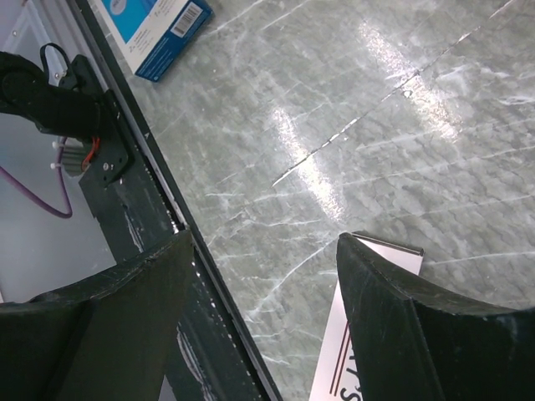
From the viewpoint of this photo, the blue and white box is 367 millimeters away.
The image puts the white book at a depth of 264 millimeters.
